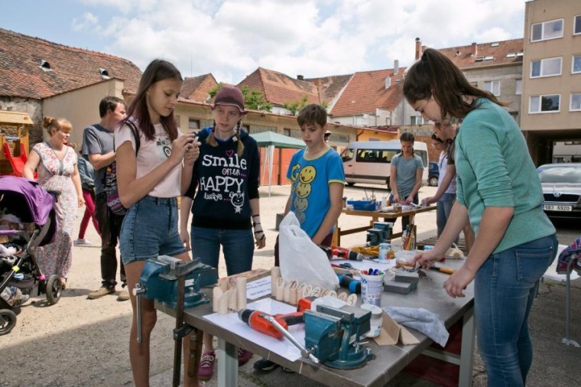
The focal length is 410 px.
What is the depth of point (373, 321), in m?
1.27
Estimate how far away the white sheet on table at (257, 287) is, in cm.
174.8
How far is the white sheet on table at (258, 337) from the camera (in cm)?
134.8
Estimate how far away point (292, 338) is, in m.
1.14
